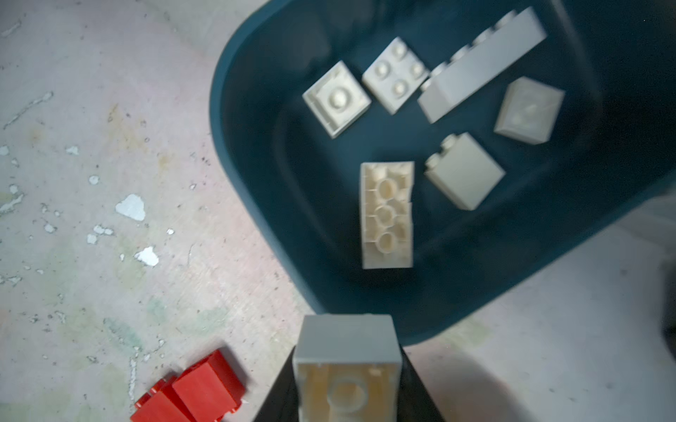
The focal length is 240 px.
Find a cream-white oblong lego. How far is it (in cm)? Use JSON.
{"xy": [386, 179], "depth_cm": 15.3}
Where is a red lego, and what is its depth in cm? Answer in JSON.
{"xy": [210, 389], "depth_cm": 17.0}
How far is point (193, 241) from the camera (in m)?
0.176
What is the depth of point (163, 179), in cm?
17.1
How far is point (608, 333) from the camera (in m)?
0.194
